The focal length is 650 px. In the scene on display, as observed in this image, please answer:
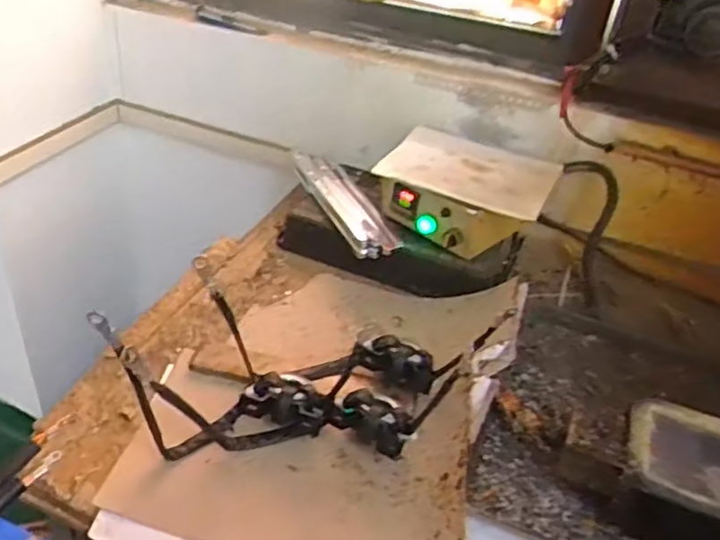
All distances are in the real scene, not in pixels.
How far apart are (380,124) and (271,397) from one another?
64.3cm

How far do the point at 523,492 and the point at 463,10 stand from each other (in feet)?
2.76

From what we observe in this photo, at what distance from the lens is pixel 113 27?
137.4 centimetres

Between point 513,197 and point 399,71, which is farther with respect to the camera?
point 399,71

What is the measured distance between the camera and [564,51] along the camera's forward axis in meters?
1.15

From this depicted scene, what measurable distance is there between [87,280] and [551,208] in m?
1.13

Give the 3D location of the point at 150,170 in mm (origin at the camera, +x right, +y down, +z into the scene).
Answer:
(-500, -237, 1529)

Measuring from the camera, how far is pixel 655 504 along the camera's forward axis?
69.2 centimetres

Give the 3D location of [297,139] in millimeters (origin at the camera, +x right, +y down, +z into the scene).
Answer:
(-128, -263, 1326)

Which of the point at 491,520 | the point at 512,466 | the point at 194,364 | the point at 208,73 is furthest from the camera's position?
the point at 208,73

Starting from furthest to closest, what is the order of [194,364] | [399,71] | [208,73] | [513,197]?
[208,73]
[399,71]
[513,197]
[194,364]

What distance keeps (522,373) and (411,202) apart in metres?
0.32

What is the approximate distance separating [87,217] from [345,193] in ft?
2.57

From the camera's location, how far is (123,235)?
160.1 cm

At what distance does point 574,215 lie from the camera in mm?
1207

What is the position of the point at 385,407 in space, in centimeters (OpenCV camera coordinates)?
(2.9, 16.3, 77.4)

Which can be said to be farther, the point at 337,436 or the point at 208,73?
the point at 208,73

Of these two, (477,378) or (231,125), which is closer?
(477,378)

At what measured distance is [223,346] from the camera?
34.81 inches

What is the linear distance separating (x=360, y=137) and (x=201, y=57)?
404mm

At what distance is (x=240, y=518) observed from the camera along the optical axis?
0.71 m

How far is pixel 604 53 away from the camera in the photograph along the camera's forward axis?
1012 mm

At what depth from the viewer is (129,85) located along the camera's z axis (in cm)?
143.5
